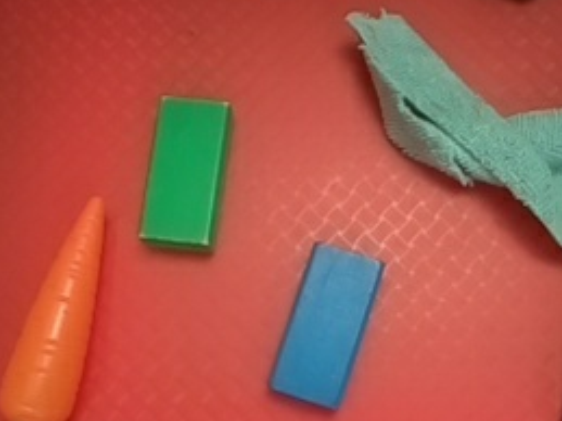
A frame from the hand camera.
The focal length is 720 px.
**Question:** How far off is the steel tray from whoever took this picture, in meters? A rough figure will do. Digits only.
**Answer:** Not found

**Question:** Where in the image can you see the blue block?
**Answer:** x=328, y=324

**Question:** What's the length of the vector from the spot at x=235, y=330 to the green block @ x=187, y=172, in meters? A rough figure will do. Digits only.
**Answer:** 0.07

